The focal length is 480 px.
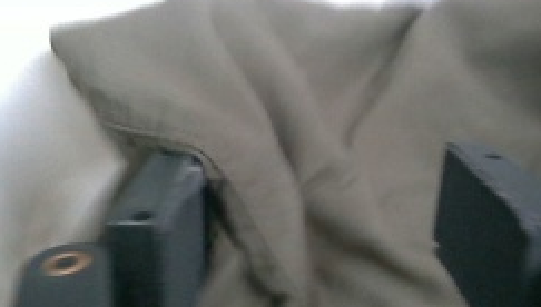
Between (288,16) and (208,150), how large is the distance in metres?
0.07

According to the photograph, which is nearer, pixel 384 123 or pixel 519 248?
pixel 519 248

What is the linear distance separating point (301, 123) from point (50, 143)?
8.3 centimetres

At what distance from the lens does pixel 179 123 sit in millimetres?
135

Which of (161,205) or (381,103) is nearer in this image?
(161,205)

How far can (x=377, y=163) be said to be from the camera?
178mm

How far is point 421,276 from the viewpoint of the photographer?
0.16 m

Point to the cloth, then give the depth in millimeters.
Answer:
(277, 85), 171 millimeters

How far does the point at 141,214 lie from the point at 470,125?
0.15 meters

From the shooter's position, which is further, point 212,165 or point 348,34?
point 348,34

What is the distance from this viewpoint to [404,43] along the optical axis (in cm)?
20.4

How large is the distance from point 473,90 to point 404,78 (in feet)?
0.10

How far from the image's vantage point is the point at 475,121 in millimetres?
187

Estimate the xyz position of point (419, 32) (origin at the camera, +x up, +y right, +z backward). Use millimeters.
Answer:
(51, 63, -203)

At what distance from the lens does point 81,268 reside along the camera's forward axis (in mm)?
67

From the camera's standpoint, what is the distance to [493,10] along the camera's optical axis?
0.668ft

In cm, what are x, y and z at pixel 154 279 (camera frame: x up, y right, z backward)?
(-1.9, -1.8, -7.4)

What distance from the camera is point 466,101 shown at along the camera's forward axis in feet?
0.63
